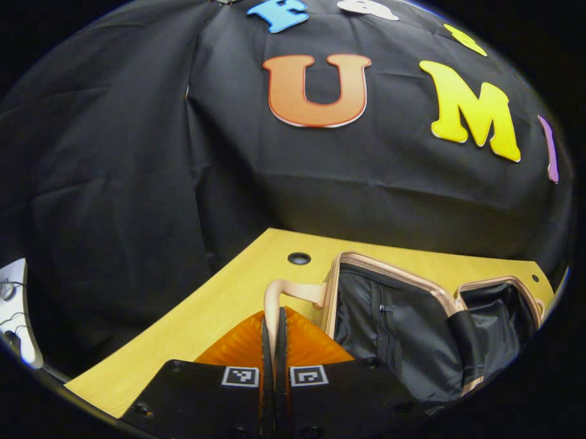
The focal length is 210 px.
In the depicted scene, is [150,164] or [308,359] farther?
[150,164]

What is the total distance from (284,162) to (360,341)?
474 mm

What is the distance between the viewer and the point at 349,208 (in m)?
0.510

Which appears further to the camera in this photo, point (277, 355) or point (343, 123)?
point (343, 123)

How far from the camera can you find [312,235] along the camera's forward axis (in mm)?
552

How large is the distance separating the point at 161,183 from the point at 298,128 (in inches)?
14.38

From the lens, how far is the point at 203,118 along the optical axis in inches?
16.95

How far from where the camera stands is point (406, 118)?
1.272 ft

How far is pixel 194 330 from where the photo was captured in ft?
0.696

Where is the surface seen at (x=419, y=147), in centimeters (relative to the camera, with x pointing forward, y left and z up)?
(40.4, -31.4, 20.0)

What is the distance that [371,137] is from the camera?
431 millimetres

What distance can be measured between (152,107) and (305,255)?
0.539m

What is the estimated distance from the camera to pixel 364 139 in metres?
0.439

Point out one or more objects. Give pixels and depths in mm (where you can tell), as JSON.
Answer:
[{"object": "wooden table", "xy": [201, 312], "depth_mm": 246}, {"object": "suitcase handle", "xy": [288, 290]}]

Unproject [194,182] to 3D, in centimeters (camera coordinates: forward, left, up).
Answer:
(47.0, 25.0, 10.9)

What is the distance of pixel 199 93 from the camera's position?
394mm

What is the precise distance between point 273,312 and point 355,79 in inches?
22.16

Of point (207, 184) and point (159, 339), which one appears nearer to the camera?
point (159, 339)
